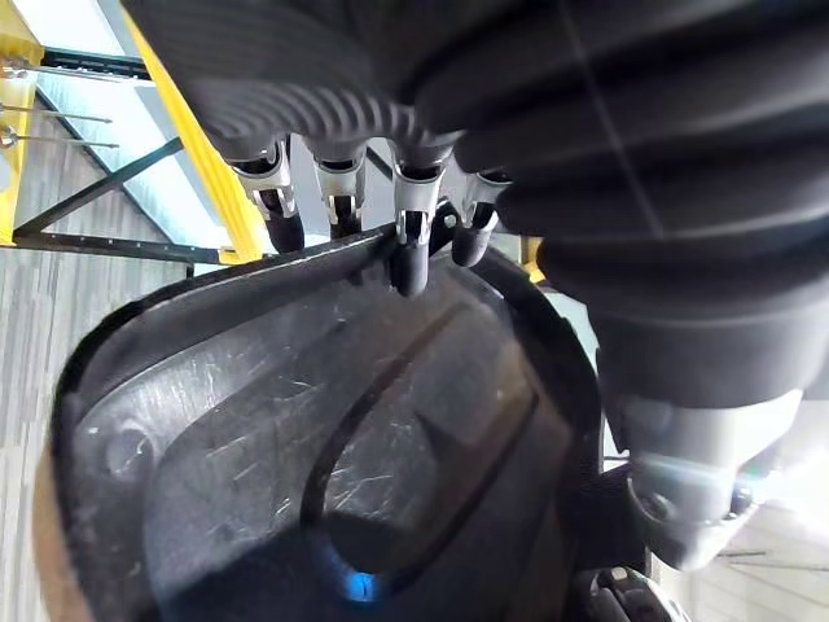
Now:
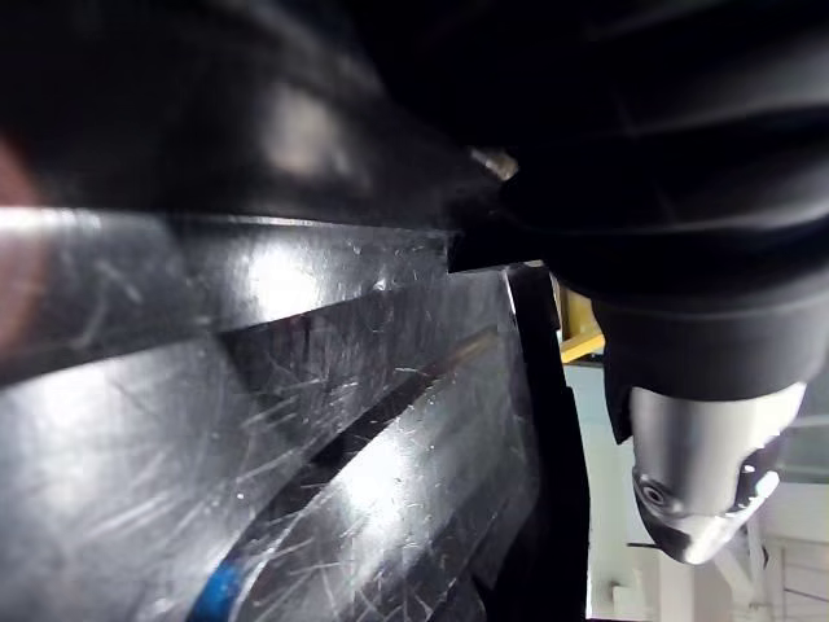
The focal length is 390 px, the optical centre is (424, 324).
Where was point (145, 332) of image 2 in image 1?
moved
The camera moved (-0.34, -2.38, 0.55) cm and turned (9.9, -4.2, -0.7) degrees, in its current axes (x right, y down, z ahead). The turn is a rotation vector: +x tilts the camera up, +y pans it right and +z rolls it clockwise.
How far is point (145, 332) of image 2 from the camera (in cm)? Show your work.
Same point in image 1: it moved, so can't triangulate
Depth by eye ~ 7.4 cm
